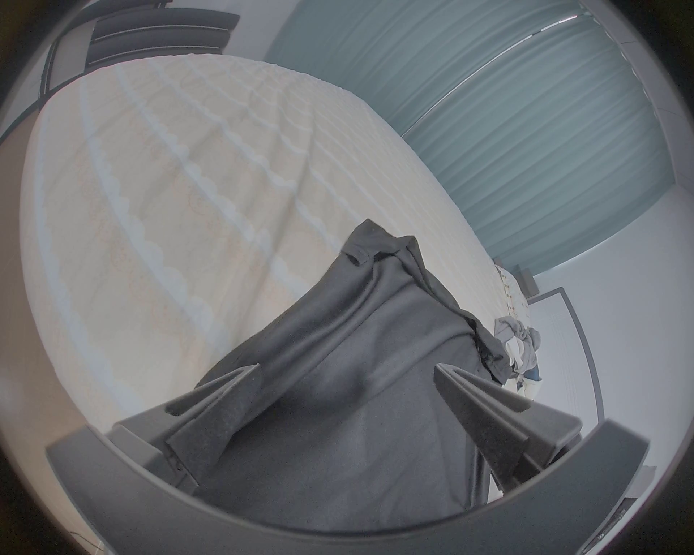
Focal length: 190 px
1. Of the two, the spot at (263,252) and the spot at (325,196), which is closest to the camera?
spot at (263,252)
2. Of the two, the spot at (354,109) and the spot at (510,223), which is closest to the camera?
spot at (354,109)
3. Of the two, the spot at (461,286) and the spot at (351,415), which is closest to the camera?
spot at (351,415)
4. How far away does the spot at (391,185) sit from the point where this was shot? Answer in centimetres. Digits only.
40.8
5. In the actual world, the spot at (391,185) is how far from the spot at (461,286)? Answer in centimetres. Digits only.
31.1
